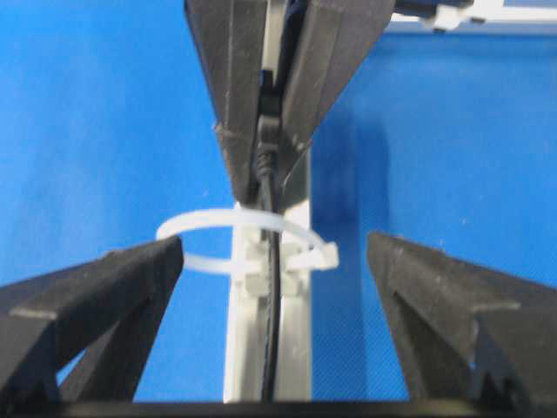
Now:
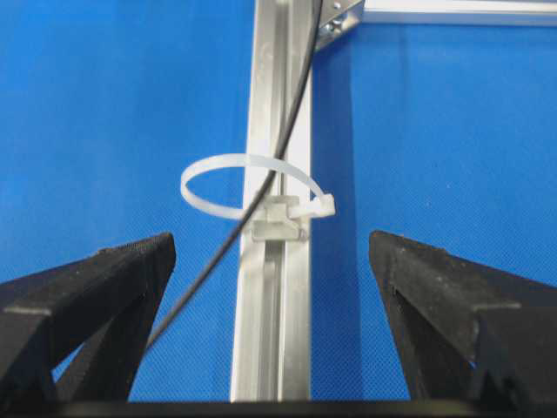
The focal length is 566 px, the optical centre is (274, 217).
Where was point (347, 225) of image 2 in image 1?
[351, 269]
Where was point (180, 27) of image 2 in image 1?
[162, 38]
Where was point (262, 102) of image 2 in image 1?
hidden
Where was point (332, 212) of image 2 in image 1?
[335, 264]
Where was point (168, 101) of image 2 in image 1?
[148, 124]
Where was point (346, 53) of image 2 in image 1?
hidden
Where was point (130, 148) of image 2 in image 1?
[106, 179]
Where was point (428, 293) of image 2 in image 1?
on the gripper
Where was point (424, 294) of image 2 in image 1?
on the gripper
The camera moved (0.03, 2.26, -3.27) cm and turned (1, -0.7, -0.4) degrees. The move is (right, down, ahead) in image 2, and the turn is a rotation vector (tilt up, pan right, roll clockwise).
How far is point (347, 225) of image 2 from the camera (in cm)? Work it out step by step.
Same point in image 1: (351, 269)
Lens distortion: small
Without the rotation = (351, 269) rotated by (-1, 0.7, 0.4) degrees = (358, 280)
Parallax in y = 280 - 225 = 55 px
Pixels from centre = 280 - 217 = 63 px
Depth = (focal length * move down - pixels from centre * move ahead) / parallax = (566 * 2.26 - 63 * (-3.27)) / 55 = (1279.16 - (-206.01)) / 55 = 1485.17 / 55 = 27.0 cm
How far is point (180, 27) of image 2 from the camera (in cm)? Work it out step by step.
Same point in image 1: (162, 38)
Lens distortion: small
Without the rotation = (162, 38) rotated by (-1, 0.7, 0.4) degrees = (171, 48)
Parallax in y = 48 - 27 = 21 px
Pixels from centre = 48 - 217 = -169 px
Depth = (focal length * move down - pixels from centre * move ahead) / parallax = (566 * 2.26 - (-169) * (-3.27)) / 21 = (1279.16 - 552.63) / 21 = 726.53 / 21 = 34.6 cm
